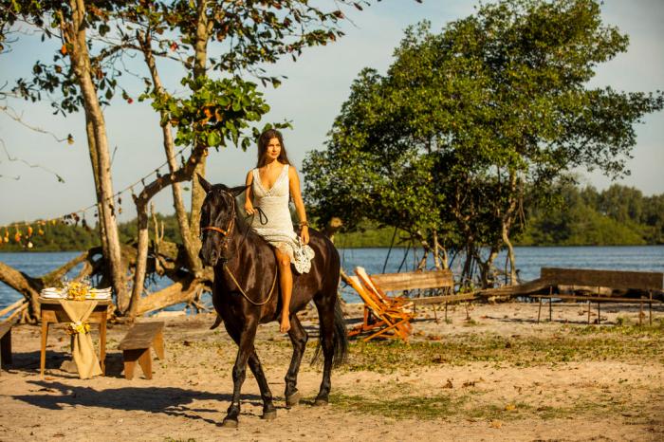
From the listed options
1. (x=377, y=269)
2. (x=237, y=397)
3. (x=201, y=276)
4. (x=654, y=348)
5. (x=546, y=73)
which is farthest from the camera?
(x=377, y=269)

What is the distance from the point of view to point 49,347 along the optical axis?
14.1 metres

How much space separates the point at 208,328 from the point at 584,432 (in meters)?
11.5

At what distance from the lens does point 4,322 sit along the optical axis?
1413 cm

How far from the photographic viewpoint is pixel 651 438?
6613 millimetres

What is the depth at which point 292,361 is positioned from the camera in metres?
8.88

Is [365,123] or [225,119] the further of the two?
[365,123]

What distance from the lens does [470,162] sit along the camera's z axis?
77.7 feet

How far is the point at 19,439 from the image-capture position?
7102mm

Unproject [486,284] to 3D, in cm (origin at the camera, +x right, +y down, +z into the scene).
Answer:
(491, 201, 2509)

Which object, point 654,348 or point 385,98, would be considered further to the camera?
point 385,98

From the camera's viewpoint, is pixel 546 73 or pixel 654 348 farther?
pixel 546 73

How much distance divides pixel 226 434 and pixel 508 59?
68.2 ft

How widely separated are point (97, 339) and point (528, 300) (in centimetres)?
1447

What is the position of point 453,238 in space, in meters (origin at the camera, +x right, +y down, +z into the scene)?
(3.94, 0.57, 25.48)

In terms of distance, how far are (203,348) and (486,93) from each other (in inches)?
551

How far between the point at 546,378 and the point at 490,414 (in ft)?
7.10

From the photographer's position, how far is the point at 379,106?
23.6 metres

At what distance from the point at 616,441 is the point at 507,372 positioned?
3.93 meters

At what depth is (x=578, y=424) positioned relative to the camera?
733 cm

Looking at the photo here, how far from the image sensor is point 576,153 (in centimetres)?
2592

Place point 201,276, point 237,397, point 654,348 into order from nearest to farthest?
point 237,397, point 654,348, point 201,276

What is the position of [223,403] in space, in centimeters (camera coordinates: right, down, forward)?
(-124, 208, 900)
